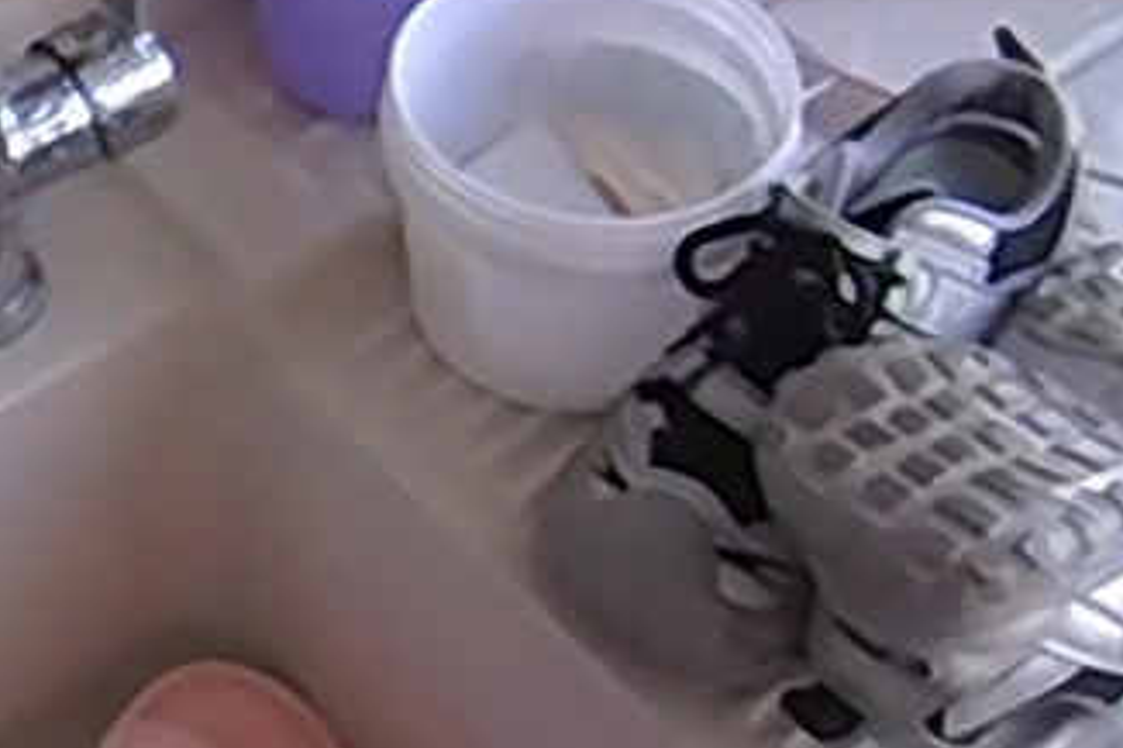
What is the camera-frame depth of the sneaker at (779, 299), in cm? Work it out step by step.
Edge pixels: (1005, 26), (623, 657)
Actual size parallel to the image plane ≈ 22.0 cm
Size in the image = √((1005 - 623)² + (657 - 26)²) = 738 px
Focal length ≈ 2190 px
Distance = focal length · actual size / size in the image = 2190 · 22.0 / 738 = 65.3 cm
